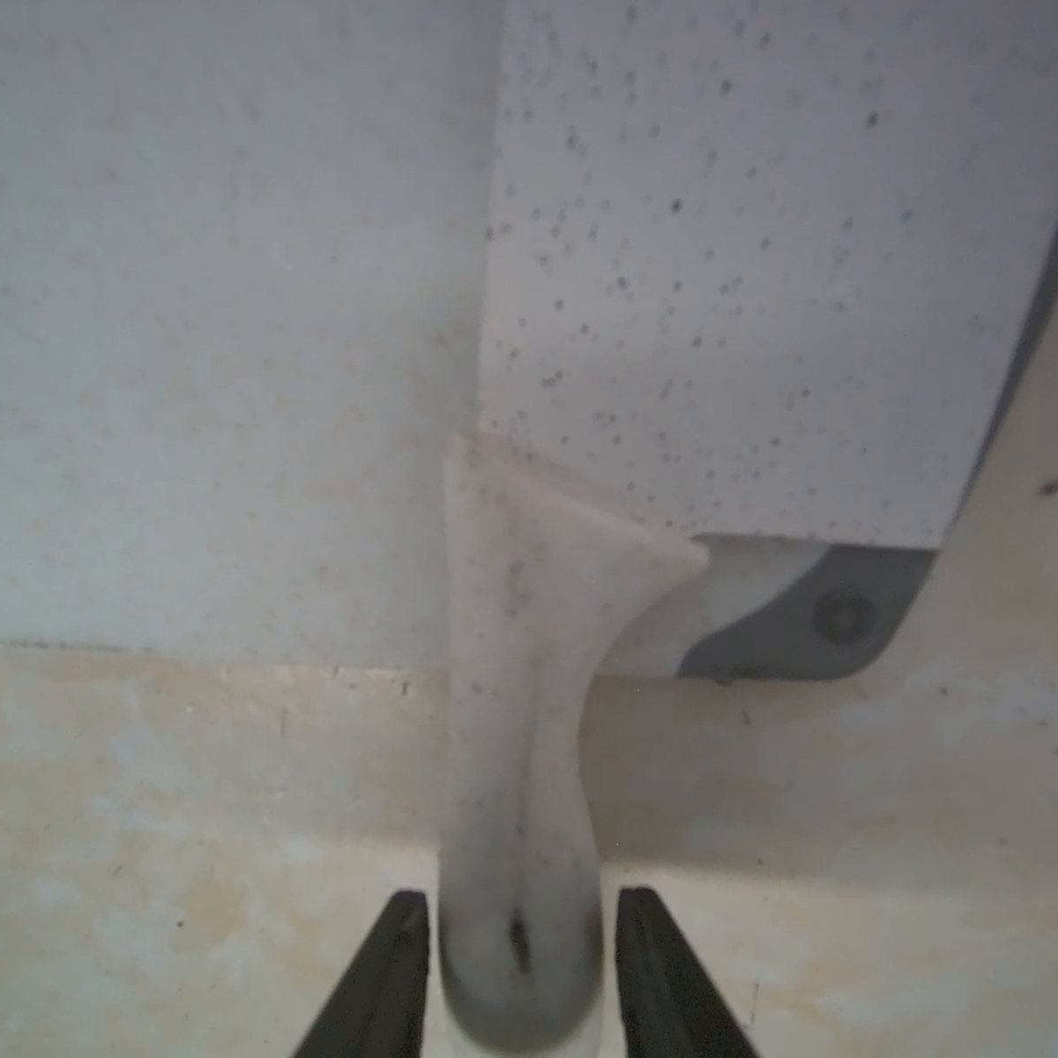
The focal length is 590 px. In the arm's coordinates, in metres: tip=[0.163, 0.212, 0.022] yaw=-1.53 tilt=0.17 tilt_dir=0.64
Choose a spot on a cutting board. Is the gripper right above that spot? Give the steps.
Cutting board: pixel (50, 319)
Going straight down, the gripper lands at: (525, 886)
Gap right in the picture ~ -0.063 m
Gap up in the picture ~ 0.080 m
Picture right, in the arm's axes = (cos(yaw), sin(yaw)) = (cos(-1.53), sin(-1.53)) = (0.041, -0.999)
Picture up, in the arm's axes = (-sin(yaw), cos(yaw)) = (0.999, 0.041)
Move = gap right * picture right + gap up * picture up = -0.063 * (0.041, -0.999) + 0.080 * (0.999, 0.041) = (0.077, 0.066) m
Target = tip + move = (0.163, 0.212) + (0.077, 0.066) = (0.240, 0.278) m
Length of the move = sqrt(0.077**2 + 0.066**2) = 0.101 m
Lined up (within 0.02 m)? 0.101 >= 0.02, so no
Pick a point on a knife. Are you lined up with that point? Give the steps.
Knife: pixel (690, 319)
Going straight down, the gripper lands at: (525, 886)
Gap right in the picture ~ 0.019 m
Gap up in the picture ~ 0.080 m
Picture right, in the arm's axes = (cos(yaw), sin(yaw)) = (cos(-1.53), sin(-1.53)) = (0.041, -0.999)
Picture up, in the arm's axes = (-sin(yaw), cos(yaw)) = (0.999, 0.041)
Move = gap right * picture right + gap up * picture up = 0.019 * (0.041, -0.999) + 0.080 * (0.999, 0.041) = (0.081, -0.016) m
Target = tip + move = (0.163, 0.212) + (0.081, -0.016) = (0.244, 0.196) m
Length of the move = sqrt(0.081**2 + (-0.016)**2) = 0.083 m
Lined up (within 0.02 m)? 0.083 >= 0.02, so no
